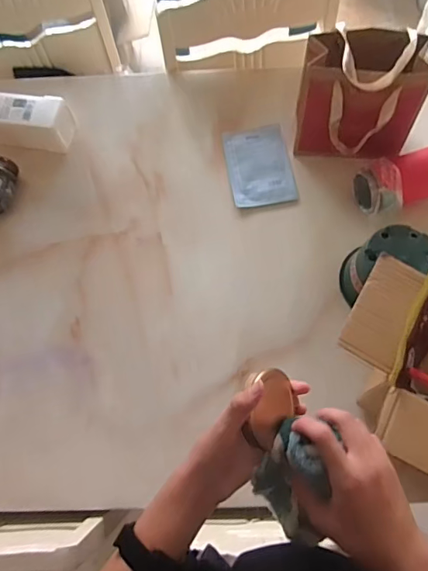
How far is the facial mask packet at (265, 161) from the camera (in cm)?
86.2
